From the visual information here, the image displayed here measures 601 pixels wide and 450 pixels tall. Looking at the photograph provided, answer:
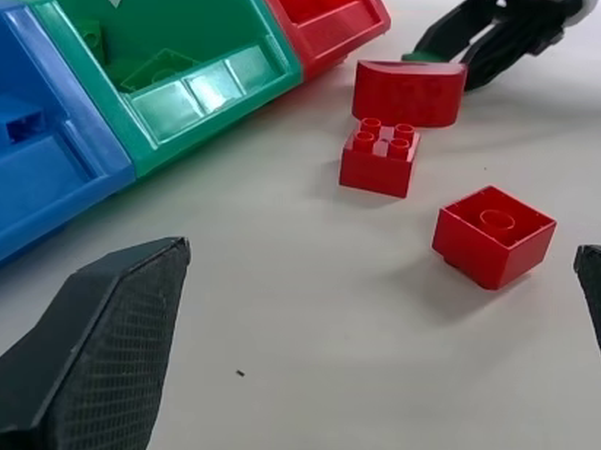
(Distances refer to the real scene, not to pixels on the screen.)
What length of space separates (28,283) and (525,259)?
0.172 m

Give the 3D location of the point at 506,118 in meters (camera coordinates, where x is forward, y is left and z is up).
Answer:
(0.326, -0.120, 0.062)

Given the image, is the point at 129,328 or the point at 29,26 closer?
the point at 129,328

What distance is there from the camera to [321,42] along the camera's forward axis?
31.7 centimetres

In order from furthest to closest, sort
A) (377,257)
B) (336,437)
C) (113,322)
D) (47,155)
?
(377,257) > (47,155) > (336,437) > (113,322)

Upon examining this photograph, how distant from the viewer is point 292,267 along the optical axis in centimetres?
21.0

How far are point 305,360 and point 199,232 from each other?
3.04 inches

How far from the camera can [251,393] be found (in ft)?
0.529

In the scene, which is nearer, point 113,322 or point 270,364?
point 113,322

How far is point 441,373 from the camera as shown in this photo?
17.0 cm

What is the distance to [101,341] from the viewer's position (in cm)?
6.8

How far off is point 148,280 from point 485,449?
0.108 meters

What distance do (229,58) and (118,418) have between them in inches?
8.43

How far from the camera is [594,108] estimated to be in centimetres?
34.3

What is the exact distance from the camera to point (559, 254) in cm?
22.2

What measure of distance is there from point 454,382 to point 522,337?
34mm

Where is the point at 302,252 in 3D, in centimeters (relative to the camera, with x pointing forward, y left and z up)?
(21.8, -0.1, -1.1)

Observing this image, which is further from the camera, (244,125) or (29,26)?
(244,125)

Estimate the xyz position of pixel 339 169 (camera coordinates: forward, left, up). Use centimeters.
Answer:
(27.0, -1.8, 2.6)

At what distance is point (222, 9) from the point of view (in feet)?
0.945

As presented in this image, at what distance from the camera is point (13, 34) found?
0.188m

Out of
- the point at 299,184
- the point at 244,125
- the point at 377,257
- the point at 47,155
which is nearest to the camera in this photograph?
the point at 47,155

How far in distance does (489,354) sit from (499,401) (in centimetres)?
1.9
